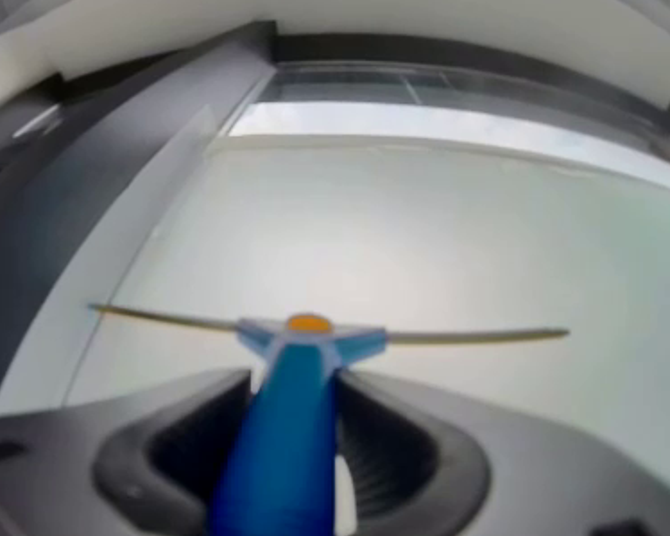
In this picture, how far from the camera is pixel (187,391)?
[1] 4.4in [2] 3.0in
2
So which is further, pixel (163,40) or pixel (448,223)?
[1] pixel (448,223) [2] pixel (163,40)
2
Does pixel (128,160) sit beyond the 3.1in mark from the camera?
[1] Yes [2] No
1
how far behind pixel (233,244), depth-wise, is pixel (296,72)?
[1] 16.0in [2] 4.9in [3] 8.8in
1
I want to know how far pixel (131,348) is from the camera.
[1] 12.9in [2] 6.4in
2
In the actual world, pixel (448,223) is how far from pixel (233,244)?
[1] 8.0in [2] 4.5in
1
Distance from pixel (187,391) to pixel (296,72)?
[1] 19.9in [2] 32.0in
2
